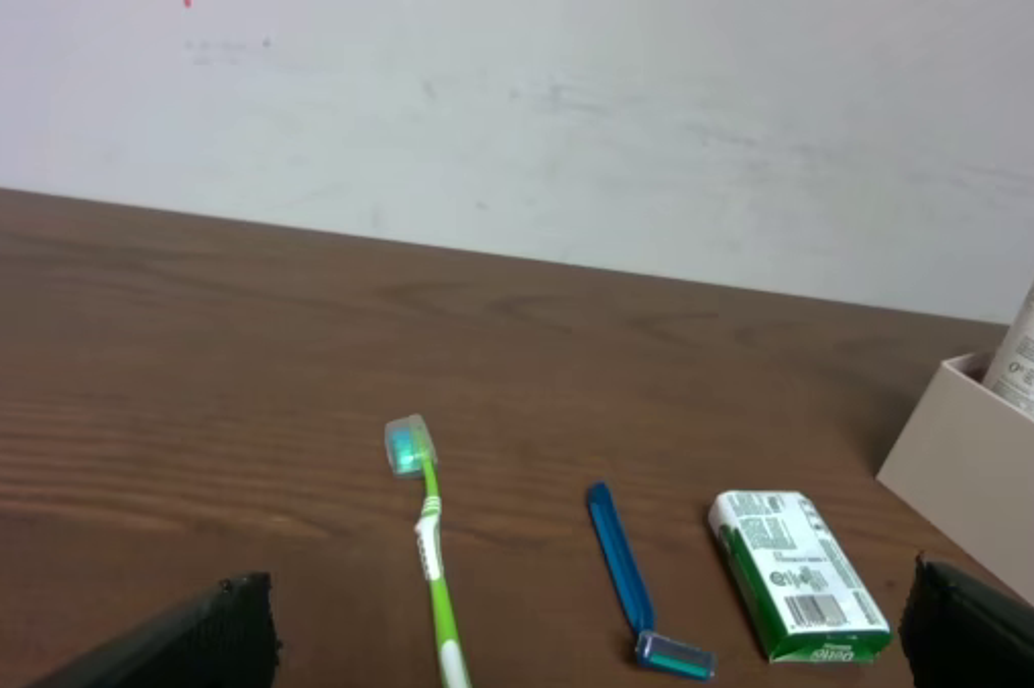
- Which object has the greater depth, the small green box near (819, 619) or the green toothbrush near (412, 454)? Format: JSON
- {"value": "green toothbrush"}
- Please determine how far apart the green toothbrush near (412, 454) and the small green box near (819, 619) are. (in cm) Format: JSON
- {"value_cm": 20.9}
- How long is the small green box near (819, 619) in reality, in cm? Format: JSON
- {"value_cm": 8.5}
